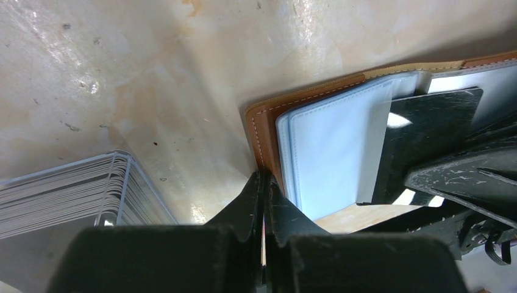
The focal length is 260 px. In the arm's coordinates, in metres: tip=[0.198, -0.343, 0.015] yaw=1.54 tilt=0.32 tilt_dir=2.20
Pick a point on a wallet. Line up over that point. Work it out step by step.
Wallet: at (481, 76)
Where the gripper would land: (261, 177)
Gap right in the image ≈ 0.102 m
Gap up in the image ≈ 0.058 m
Image right, in the arm's axes = (cos(yaw), sin(yaw)) = (cos(1.54), sin(1.54)) = (0.031, 1.000)
Image up, in the arm's axes = (-sin(yaw), cos(yaw)) = (-1.000, 0.031)
Move = gap right × image right + gap up × image up = 0.102 × (0.031, 1.000) + 0.058 × (-1.000, 0.031) = (-0.055, 0.104) m
Target = tip + move = (0.198, -0.343) + (-0.055, 0.104) = (0.143, -0.239) m
Distance to move = √((-0.055)² + 0.104²) = 0.118 m
Lined up before moving (within 0.02 m)? 0.118 ≥ 0.02, so no
